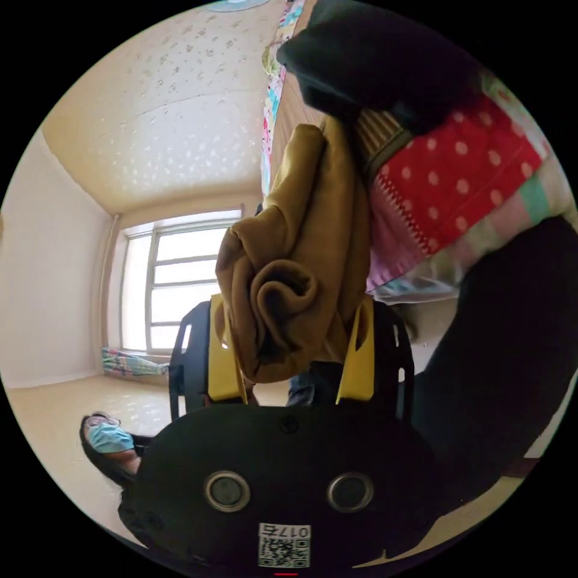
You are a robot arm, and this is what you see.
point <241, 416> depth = 45 mm
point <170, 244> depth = 2056 mm
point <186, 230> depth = 2076 mm
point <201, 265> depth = 2082 mm
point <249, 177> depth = 1759 mm
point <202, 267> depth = 2082 mm
